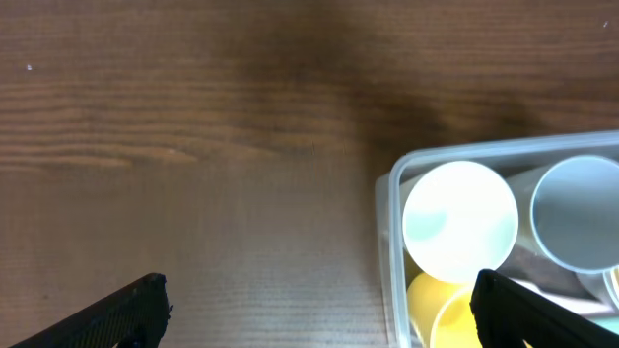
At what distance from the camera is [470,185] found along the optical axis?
207mm

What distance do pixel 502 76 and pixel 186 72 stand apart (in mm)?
298

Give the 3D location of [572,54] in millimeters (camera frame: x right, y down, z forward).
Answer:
(256, -116, 305)

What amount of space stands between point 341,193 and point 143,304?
220 mm

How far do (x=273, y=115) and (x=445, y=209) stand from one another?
0.167m

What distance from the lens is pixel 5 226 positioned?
28.3 centimetres

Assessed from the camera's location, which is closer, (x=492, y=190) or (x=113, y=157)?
(x=492, y=190)

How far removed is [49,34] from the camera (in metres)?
0.293

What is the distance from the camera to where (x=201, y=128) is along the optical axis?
11.51 inches

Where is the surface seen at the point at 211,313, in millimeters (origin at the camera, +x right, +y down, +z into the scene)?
(-87, 125, 285)

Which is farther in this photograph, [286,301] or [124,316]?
[286,301]

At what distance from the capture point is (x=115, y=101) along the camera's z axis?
0.292 m

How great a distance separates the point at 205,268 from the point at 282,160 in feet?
0.390

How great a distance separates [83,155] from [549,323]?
34.1 centimetres

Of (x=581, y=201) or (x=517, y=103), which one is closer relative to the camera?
(x=581, y=201)

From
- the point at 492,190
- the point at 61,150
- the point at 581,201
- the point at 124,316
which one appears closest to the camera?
the point at 124,316

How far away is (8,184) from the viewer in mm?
285

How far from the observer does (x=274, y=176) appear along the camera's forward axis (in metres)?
0.292

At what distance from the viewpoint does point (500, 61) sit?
303 millimetres

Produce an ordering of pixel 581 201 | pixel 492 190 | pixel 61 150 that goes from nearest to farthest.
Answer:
1. pixel 492 190
2. pixel 581 201
3. pixel 61 150

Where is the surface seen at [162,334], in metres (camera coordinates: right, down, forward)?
(-0.045, 0.049, 0.097)

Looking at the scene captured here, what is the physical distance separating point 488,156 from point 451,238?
0.192 ft

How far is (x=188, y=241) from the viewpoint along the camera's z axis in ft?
0.943
